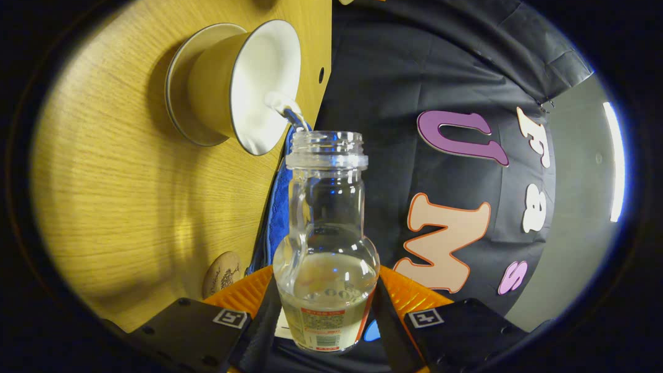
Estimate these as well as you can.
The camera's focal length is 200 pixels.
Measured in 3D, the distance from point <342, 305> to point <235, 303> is 2 in.
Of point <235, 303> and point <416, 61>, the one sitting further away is point <416, 61>.
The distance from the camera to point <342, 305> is 3 in.
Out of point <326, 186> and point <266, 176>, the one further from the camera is point <266, 176>.
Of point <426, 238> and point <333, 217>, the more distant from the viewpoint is point <426, 238>.
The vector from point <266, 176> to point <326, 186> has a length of 9 in.
